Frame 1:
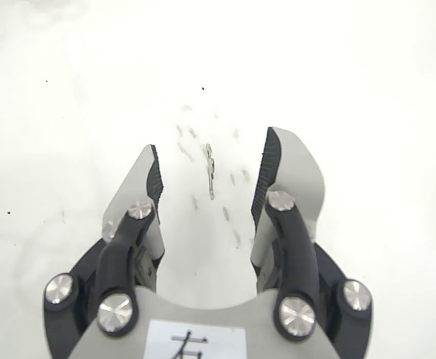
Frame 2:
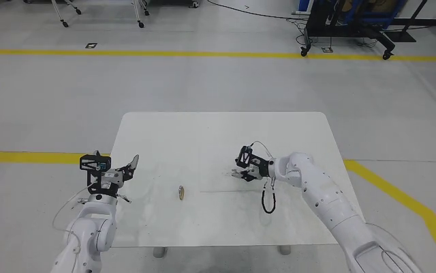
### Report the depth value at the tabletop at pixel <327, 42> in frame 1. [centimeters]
The distance from the camera to the tabletop at pixel <327, 42> in frame 1 is 18.5 cm.

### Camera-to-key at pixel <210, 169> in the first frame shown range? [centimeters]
Looking through the camera, the key at pixel <210, 169> in the first frame shown is about 16.7 cm away.

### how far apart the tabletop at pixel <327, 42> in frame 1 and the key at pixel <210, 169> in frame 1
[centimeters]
The direct distance between the tabletop at pixel <327, 42> in frame 1 and the key at pixel <210, 169> in frame 1 works out to 13.7 cm.

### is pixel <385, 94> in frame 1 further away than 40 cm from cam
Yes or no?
no

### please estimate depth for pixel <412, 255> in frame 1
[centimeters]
Along the camera's viewing axis, pixel <412, 255> in frame 1 is 16.7 cm out.

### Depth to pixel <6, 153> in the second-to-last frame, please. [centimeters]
In camera coordinates, pixel <6, 153> in the second-to-last frame has a depth of 16.6 cm.

